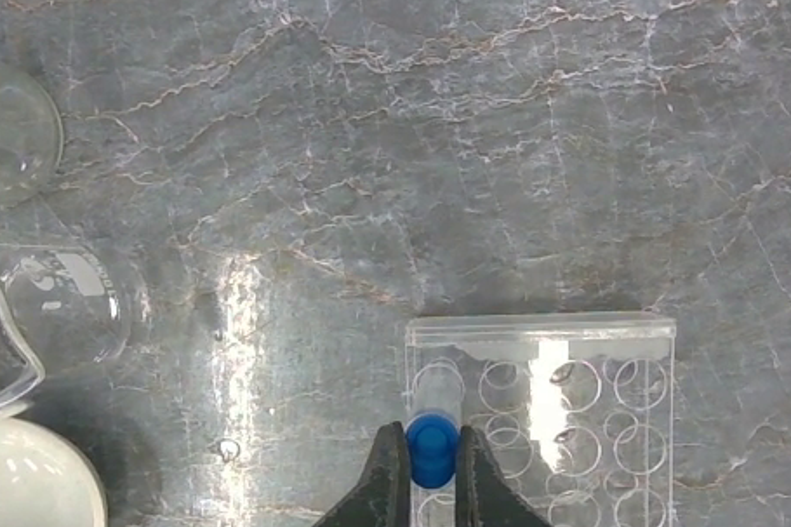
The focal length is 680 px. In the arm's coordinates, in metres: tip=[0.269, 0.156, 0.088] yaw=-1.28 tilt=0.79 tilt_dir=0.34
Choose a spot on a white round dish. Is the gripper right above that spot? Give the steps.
White round dish: pixel (7, 500)
Where the gripper would land: (437, 444)
Error right in the image ~ -0.143 m
Error up in the image ~ -0.032 m
Image right, in the arm's axes = (cos(yaw), sin(yaw)) = (cos(-1.28), sin(-1.28)) = (0.287, -0.958)
Image up, in the arm's axes = (-sin(yaw), cos(yaw)) = (0.958, 0.287)
Move = error right * image right + error up * image up = -0.143 * (0.287, -0.958) + (-0.032) * (0.958, 0.287) = (-0.072, 0.128) m
Target = tip + move = (0.269, 0.156) + (-0.072, 0.128) = (0.197, 0.284) m
Length of the move = sqrt((-0.072)**2 + 0.128**2) = 0.147 m
Lined up (within 0.02 m)? 0.147 >= 0.02, so no
